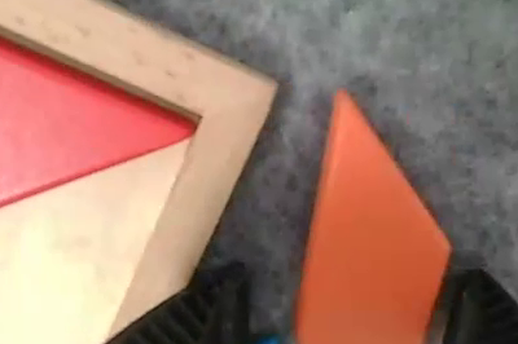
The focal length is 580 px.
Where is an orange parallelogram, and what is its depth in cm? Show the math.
Position in the image: (369, 267)
Opposite edges: (306, 257), (442, 284)
Apparent span = sqrt((442 - 306)^2 + (284 - 257)^2) = 139 px
True span: about 2.7 cm
Distance = focal length * true span / apparent span = 580 * 2.7 / 139 = 11.3 cm
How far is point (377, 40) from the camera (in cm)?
10.3
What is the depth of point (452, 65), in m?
0.104
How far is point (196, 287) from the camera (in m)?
0.110
